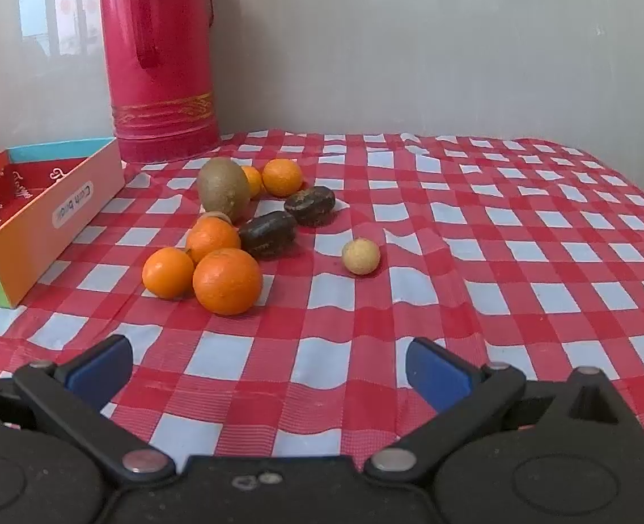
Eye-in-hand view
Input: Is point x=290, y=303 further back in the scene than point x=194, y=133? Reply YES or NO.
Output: NO
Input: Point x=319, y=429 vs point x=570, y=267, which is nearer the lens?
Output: That's point x=319, y=429.
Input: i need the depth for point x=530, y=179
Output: 458mm from the camera.
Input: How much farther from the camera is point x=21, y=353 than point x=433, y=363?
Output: Close to 90mm.
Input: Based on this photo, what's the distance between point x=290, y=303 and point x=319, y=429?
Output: ~100mm
